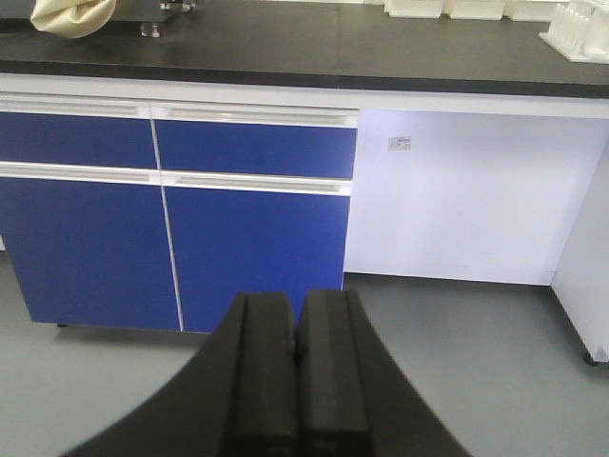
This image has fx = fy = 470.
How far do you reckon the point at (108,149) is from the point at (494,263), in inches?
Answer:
approximately 42.9 inches
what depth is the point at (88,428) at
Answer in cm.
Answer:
approximately 104.3 centimeters
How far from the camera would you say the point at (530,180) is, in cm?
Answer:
approximately 125.1 centimeters
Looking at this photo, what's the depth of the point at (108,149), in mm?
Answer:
approximately 935 millimeters
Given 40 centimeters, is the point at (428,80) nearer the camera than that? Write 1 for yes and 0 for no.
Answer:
0
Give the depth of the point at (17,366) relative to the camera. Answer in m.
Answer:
approximately 1.172 meters
